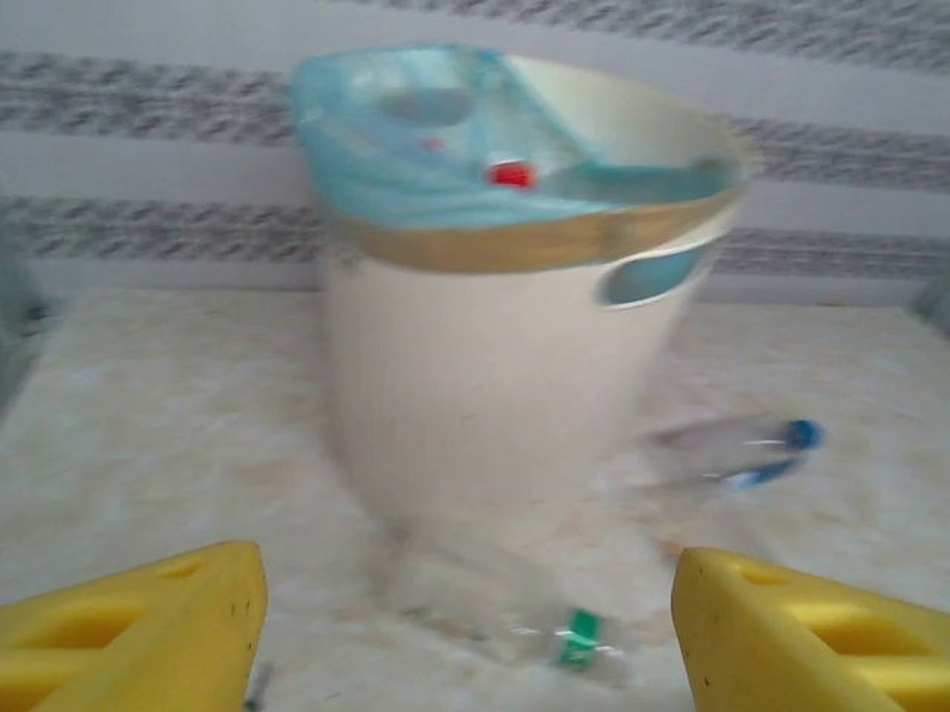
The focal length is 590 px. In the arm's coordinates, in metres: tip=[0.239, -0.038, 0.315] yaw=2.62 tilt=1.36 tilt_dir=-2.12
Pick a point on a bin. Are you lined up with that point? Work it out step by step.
Bin: at (492, 386)
Spot straight below the gripper: below the image
Offset right in the image ≈ 0.030 m
Offset up in the image ≈ 0.190 m
Image right, in the arm's axes = (cos(yaw), sin(yaw)) = (cos(2.62), sin(2.62)) = (-0.867, 0.498)
Image up, in the arm's axes = (-sin(yaw), cos(yaw)) = (-0.498, -0.867)
Move = offset right × image right + offset up × image up = 0.030 × (-0.867, 0.498) + 0.190 × (-0.498, -0.867) = (-0.121, -0.150) m
New position = tip + move = (0.239, -0.038) + (-0.121, -0.150) = (0.118, -0.188) m
Length of the move = √((-0.121)² + (-0.150)²) = 0.193 m
Lined up (within 0.02 m)? 0.193 ≥ 0.02, so no
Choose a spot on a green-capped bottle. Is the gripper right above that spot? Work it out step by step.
Green-capped bottle: at (520, 614)
Spot straight below the gripper: below the image
Offset right in the image ≈ 0.070 m
Offset up in the image ≈ 0.135 m
Image right, in the arm's axes = (cos(yaw), sin(yaw)) = (cos(2.62), sin(2.62)) = (-0.867, 0.498)
Image up, in the arm's axes = (-sin(yaw), cos(yaw)) = (-0.498, -0.867)
Move = offset right × image right + offset up × image up = 0.070 × (-0.867, 0.498) + 0.135 × (-0.498, -0.867) = (-0.128, -0.082) m
New position = tip + move = (0.239, -0.038) + (-0.128, -0.082) = (0.111, -0.120) m
Length of the move = √((-0.128)² + (-0.082)²) = 0.152 m
Lined up (within 0.02 m)? 0.152 ≥ 0.02, so no
